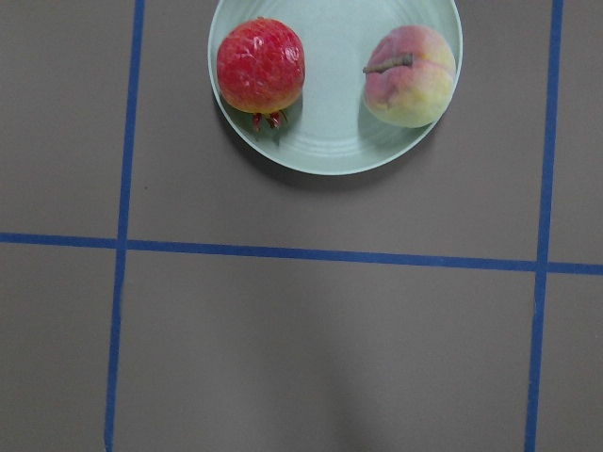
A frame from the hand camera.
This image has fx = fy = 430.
> Would you be wrong to say the peach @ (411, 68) is in neither the centre nor the left of the picture?
no
> One statement says the peach is right of the image centre; another says it is left. Which should be rejected, the first or the second?
the second
